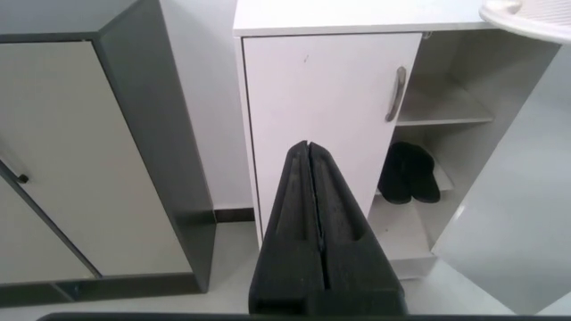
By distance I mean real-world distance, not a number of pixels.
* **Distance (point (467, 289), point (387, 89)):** 81 cm.
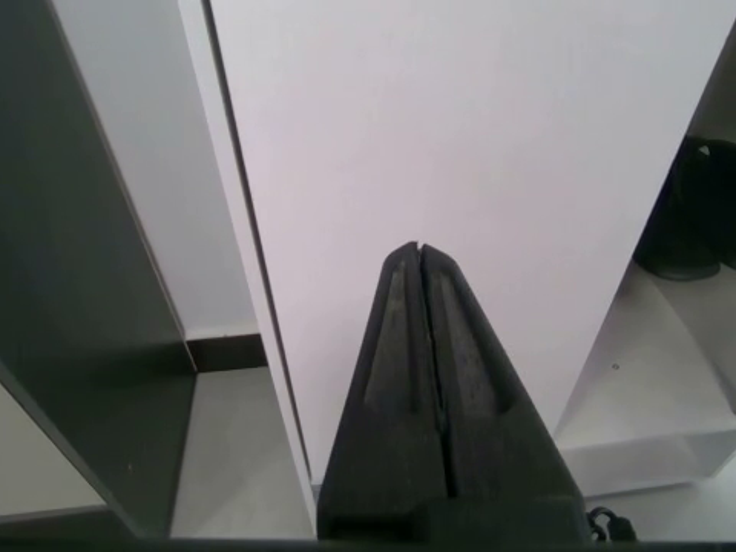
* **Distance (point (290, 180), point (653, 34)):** 20 cm.
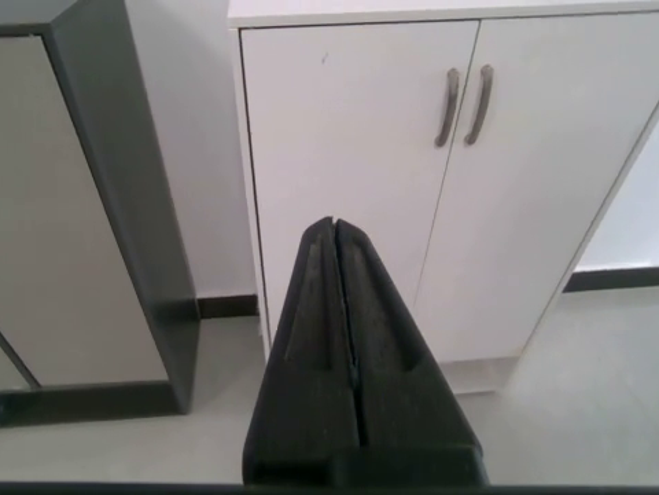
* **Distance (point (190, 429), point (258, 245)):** 52 cm.
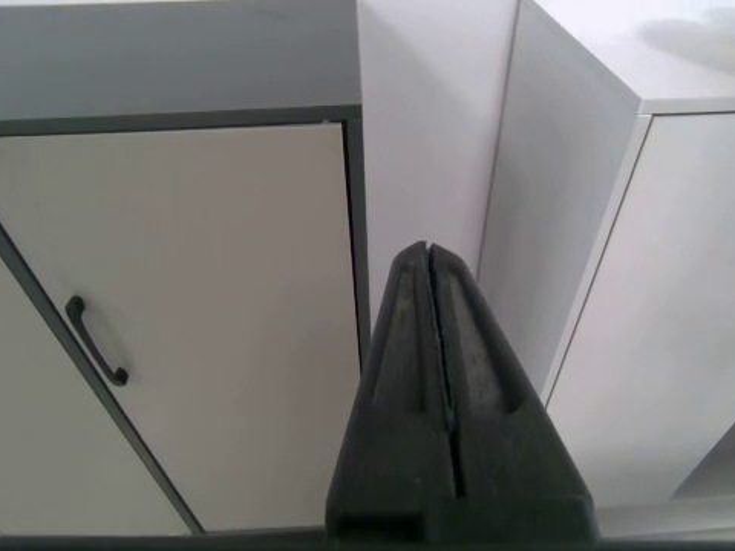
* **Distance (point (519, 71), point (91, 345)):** 56 cm.
